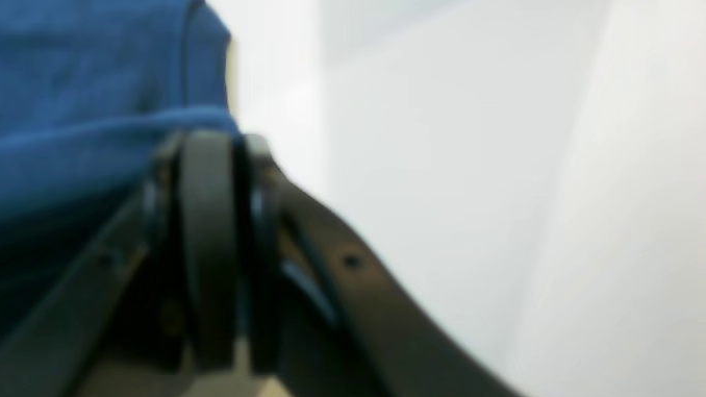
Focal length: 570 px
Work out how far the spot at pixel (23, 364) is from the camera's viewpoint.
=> 6 cm.
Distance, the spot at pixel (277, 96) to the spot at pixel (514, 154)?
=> 12 cm.
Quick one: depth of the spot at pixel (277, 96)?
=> 26 cm.
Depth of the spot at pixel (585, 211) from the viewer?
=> 29 cm.
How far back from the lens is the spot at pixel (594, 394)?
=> 27 cm.
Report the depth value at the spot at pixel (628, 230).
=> 30 cm.
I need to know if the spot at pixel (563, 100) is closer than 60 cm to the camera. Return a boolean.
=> True
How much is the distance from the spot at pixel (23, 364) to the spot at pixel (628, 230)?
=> 29 cm.
